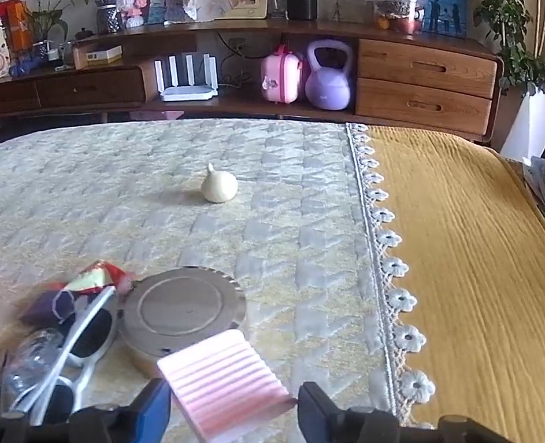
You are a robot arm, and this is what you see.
1. What's the length of the vector from the point at (45, 434) to the round metal tin @ (182, 312)? Measure in inches.
6.2
2. How far is the round metal tin @ (182, 312) from me, looking through this camera? Measure in inches.
9.1
3. What depth would a depth sensor at the camera report for the pink ribbed block @ (224, 380)? Measure in inches.
5.4
4. Order the point at (388, 244) and the point at (45, 434) by distance to the camera: which is closest?
point at (45, 434)
5. How far from the camera would you say the cream bulb @ (219, 187) is? Measure in inches.
14.6
